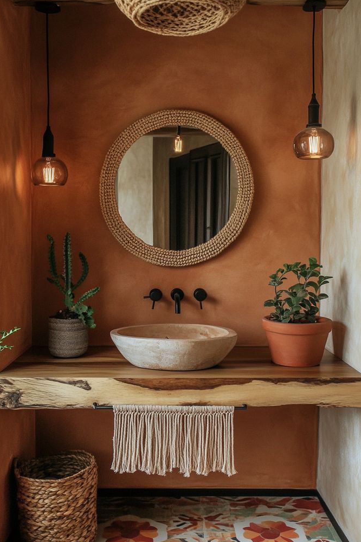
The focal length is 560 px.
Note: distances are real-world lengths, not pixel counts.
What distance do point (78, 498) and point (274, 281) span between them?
1.27 meters

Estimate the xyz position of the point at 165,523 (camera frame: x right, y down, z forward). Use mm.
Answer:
(-74, 1208, 2671)

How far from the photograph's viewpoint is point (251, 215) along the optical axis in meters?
2.89

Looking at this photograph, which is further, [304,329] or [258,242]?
[258,242]

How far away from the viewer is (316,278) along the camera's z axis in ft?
9.67

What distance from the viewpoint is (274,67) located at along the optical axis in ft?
9.39

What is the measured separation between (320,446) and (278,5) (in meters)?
2.14

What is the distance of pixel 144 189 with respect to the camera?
282cm

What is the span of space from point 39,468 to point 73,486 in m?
0.38

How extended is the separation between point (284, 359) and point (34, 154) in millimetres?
1597

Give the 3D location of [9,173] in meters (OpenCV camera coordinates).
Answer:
(-0.74, -0.42, 2.45)

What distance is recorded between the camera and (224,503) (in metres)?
2.86

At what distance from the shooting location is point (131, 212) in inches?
112

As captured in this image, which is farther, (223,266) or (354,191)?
(223,266)

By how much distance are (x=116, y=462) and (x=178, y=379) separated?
48 centimetres

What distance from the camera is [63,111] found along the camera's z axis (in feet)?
9.39

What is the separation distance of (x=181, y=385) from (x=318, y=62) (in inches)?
69.8

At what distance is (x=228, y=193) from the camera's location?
283cm

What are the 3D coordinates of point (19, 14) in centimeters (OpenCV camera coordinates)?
(-75, -119, 263)

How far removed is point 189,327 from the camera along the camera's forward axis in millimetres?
2733
